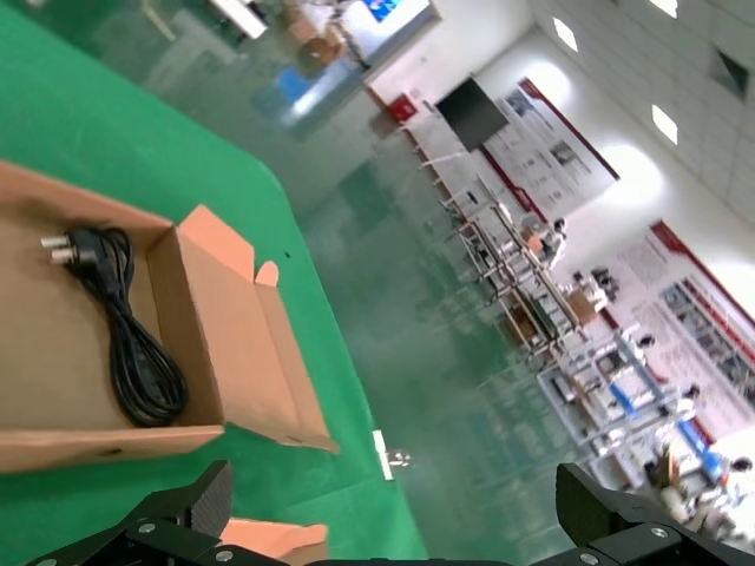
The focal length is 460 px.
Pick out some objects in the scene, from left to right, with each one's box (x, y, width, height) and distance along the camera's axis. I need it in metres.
1. brown cardboard box: [0, 162, 337, 310]; 0.490 m
2. black power cable: [42, 228, 146, 199]; 0.407 m
3. brown cardboard box: [222, 518, 106, 48]; 0.435 m
4. red box: [388, 94, 30, 30]; 6.606 m
5. black monitor: [436, 79, 72, 72]; 6.090 m
6. white poster board: [480, 79, 138, 144]; 5.584 m
7. brown cardboard box: [504, 305, 34, 38]; 4.904 m
8. brown cardboard box: [520, 226, 23, 28]; 5.119 m
9. brown cardboard box: [566, 290, 32, 35]; 4.485 m
10. white poster board: [582, 222, 173, 220]; 4.277 m

